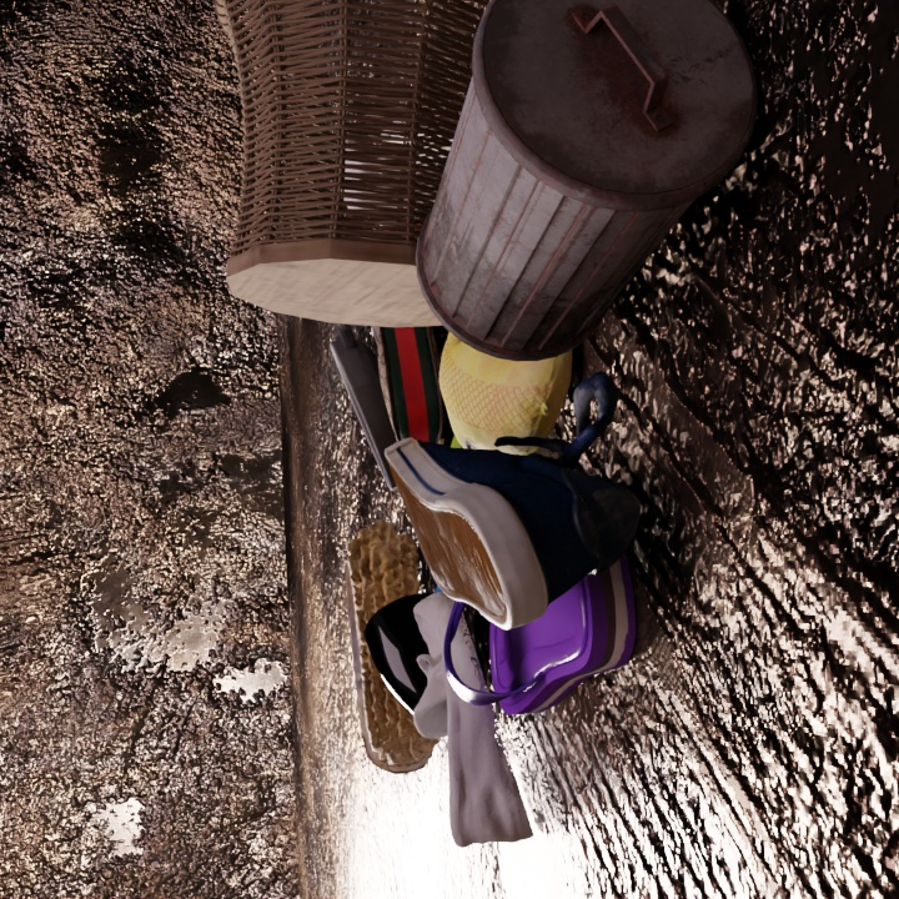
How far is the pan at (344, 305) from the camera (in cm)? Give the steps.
Edges: (378, 190), (378, 469)
True size across the view: about 29.9 cm
Size in pixels = 469 - 190 = 279 px
Focal length: about 1150 px
Distance = focal length * true size / size in pixels = 1150 * 29.9 / 279 = 123.2 cm
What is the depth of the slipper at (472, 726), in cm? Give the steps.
Edges: (419, 601), (498, 841)
True size across the view: about 21.0 cm
Size in pixels = sqrt((498 - 419)^2 + (841 - 601)^2) = 253 px
Distance = focal length * true size / size in pixels = 1150 * 21.0 / 253 = 95.5 cm
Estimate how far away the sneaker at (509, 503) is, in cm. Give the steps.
Edges: (389, 468), (616, 392)
True size across the view: about 15.2 cm
Size in pixels = sqrt((616 - 389)^2 + (468 - 392)^2) = 239 px
Distance = focal length * true size / size in pixels = 1150 * 15.2 / 239 = 73.1 cm
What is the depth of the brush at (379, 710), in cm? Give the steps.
Edges: (378, 520), (400, 773)
True size across the view: about 27.3 cm
Size in pixels = sqrt((400 - 378)^2 + (773 - 520)^2) = 254 px
Distance = focal length * true size / size in pixels = 1150 * 27.3 / 254 = 123.6 cm
